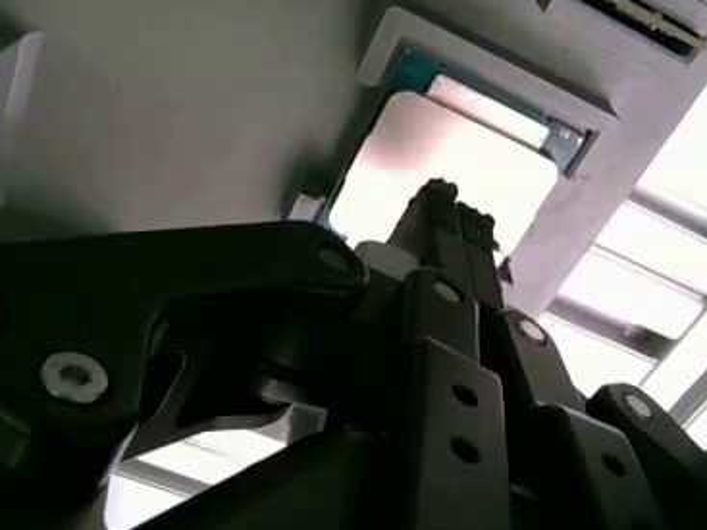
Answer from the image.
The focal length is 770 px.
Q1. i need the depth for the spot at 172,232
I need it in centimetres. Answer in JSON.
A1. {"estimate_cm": 10.2}

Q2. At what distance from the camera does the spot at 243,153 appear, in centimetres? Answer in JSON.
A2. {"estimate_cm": 18.9}

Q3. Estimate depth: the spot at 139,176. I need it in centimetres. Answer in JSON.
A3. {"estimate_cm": 19.4}

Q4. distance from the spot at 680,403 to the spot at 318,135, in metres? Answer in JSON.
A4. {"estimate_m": 0.141}

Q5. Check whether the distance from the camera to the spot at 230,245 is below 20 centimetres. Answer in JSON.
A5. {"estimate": true}

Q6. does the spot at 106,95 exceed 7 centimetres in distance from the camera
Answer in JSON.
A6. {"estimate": true}

